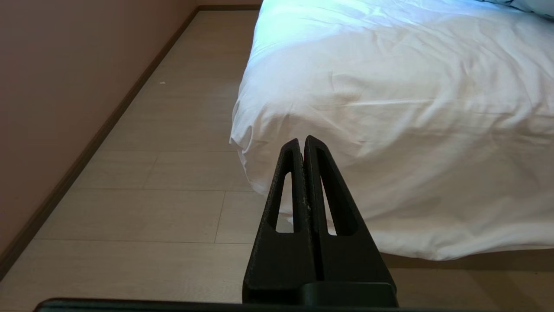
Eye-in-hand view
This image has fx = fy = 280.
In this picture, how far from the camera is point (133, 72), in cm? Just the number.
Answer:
141.1
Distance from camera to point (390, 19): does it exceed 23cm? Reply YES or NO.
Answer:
YES
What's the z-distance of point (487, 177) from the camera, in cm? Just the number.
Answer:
41.5
